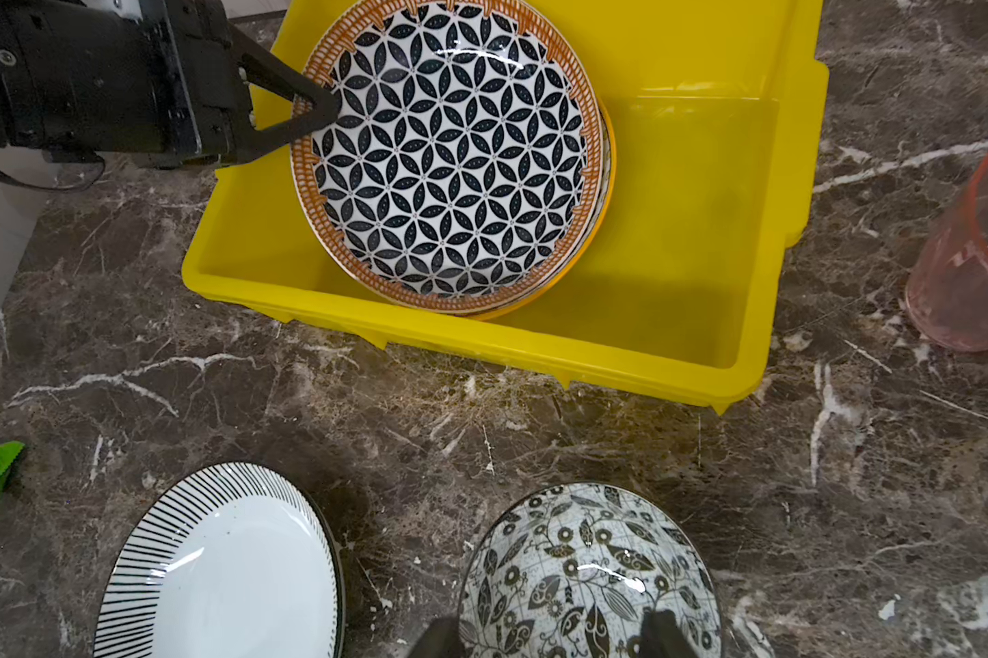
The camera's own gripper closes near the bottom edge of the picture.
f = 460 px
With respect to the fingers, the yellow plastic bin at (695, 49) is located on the right.
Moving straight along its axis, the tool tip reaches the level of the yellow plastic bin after 31 cm.
